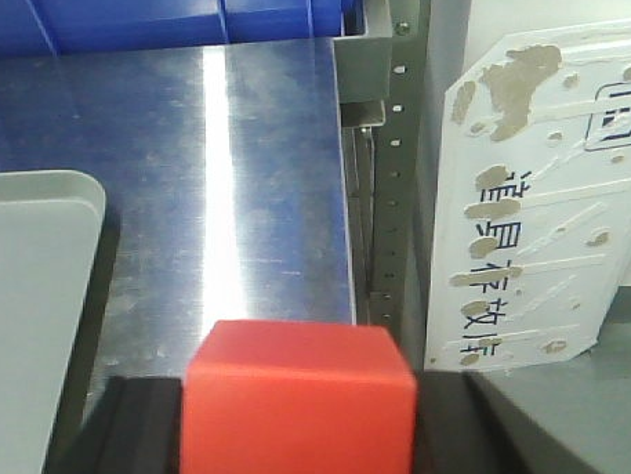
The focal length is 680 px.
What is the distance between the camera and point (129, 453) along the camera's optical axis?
0.291 ft

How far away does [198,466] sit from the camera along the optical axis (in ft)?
0.30

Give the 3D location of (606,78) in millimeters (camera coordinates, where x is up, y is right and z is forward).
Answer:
(181, 331, 793)

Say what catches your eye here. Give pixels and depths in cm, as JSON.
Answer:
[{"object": "tabletop", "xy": [222, 190], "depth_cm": 40.9}, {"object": "white sign", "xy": [554, 190], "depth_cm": 90.5}, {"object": "red block", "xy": [296, 460], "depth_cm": 9.3}, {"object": "perforated steel post", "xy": [401, 134], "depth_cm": 75.8}]

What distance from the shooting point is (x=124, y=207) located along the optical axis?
40.4cm

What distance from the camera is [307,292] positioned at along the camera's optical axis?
0.36 metres

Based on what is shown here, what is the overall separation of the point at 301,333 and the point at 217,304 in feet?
0.81

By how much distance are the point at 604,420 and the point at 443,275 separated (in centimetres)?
40.5

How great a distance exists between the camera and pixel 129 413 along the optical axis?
9.7 centimetres

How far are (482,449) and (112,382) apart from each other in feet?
0.18

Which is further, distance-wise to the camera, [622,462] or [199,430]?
[622,462]

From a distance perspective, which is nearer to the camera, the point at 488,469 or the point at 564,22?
the point at 488,469

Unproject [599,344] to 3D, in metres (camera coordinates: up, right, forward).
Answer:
(-0.191, 0.503, 1.233)

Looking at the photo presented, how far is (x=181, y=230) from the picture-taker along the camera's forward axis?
0.39 m

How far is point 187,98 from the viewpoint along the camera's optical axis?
1.536 feet

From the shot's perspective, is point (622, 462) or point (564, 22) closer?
point (564, 22)

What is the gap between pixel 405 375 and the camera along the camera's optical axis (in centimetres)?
9.4
